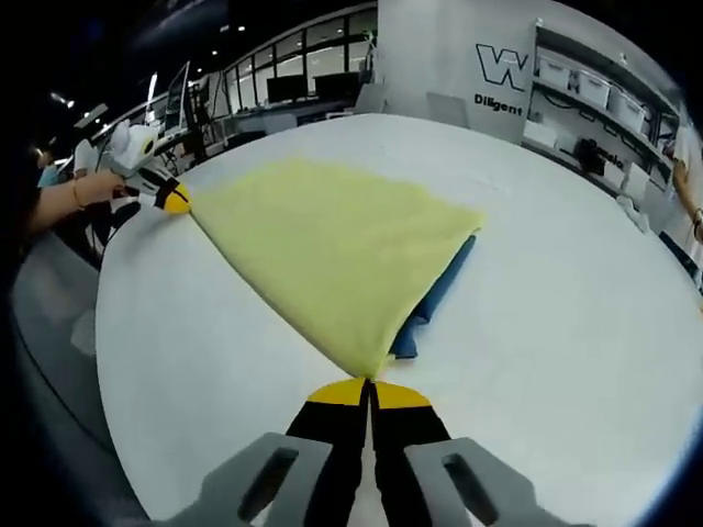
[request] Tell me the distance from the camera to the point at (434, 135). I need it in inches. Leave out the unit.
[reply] 22.3
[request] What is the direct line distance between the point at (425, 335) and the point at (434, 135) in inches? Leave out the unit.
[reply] 25.1
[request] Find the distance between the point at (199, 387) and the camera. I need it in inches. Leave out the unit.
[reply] 4.3
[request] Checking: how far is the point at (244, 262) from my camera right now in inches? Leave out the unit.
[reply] 7.5
